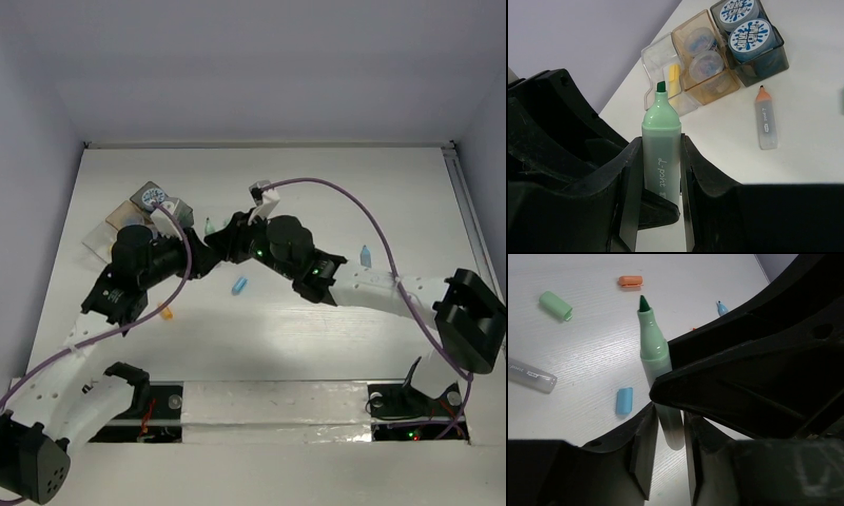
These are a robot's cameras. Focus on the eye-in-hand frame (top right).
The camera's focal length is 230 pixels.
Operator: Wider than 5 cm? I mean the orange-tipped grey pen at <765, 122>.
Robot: no
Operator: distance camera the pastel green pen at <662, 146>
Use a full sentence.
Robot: Seen from the camera, the pastel green pen at <662, 146> lies at a depth of 14 cm.
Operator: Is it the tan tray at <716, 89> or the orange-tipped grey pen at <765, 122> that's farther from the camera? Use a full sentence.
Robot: Between the orange-tipped grey pen at <765, 122> and the tan tray at <716, 89>, the one that lies farther from the camera is the tan tray.
